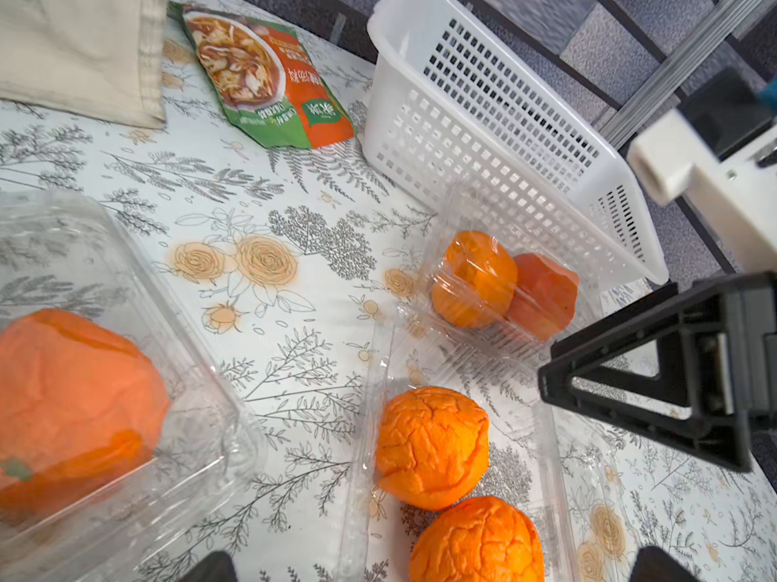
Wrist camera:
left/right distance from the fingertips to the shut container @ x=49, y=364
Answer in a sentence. Lining my fingers up with the shut container @ x=49, y=364 takes a sideways move of 12.7 cm left.
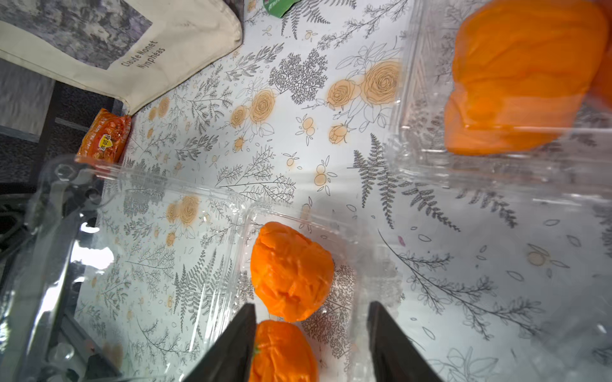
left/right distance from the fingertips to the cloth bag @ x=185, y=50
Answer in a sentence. Lining my fingers up with the cloth bag @ x=185, y=50 takes a sideways move of 20.0 cm left.
